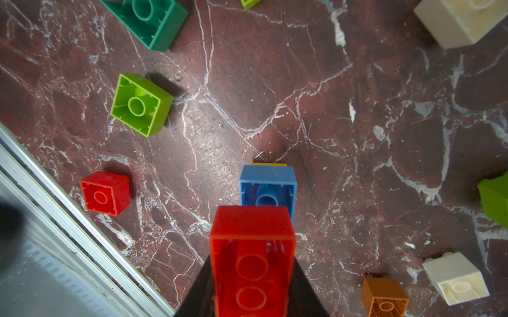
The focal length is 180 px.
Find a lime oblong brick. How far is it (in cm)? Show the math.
Pixel: (141, 101)
Edge pixels: (126, 124), (152, 83)
Span in the image = sqrt((152 - 126)^2 + (124 - 83)^2) = 49 px
Real span ≈ 3.6 cm
Distance from the camera = focal length * real span / span in the image = 180 * 3.6 / 49 = 13.2 cm
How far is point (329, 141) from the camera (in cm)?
14.7
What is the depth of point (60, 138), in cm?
17.6
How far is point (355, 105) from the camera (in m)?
0.135
